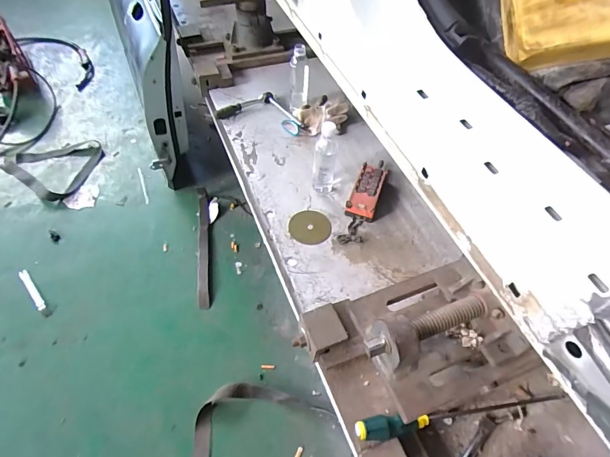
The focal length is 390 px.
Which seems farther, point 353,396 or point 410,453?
point 353,396

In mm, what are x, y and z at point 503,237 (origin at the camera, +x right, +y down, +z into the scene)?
(228, 10, 446)

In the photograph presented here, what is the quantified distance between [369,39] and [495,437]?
0.715 metres

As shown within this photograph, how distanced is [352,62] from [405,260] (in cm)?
46.2

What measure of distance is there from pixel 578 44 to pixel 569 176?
0.248m

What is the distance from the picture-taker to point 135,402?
1215 mm

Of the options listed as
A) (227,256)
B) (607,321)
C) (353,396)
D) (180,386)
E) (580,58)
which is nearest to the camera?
(607,321)

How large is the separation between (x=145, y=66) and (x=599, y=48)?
1306 mm

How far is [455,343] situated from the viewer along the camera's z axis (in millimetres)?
533

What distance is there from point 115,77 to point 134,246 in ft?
4.752

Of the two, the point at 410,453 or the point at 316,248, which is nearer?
the point at 410,453

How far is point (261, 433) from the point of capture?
1.158 m

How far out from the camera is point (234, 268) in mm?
1511

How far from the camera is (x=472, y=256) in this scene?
490 mm

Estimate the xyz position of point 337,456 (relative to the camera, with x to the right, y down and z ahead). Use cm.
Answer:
(9.3, 65.8, 111.7)

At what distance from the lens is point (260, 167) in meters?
1.092

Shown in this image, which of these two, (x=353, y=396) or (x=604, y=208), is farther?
(x=353, y=396)

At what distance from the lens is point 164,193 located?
5.812ft

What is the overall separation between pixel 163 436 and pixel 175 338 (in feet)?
1.000

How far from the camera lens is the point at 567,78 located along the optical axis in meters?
0.552

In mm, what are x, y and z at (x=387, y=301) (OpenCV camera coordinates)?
(121, 108, 568)

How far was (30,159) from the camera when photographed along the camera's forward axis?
195.4 centimetres

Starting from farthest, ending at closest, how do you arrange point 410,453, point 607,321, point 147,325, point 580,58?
point 147,325 > point 410,453 > point 580,58 > point 607,321
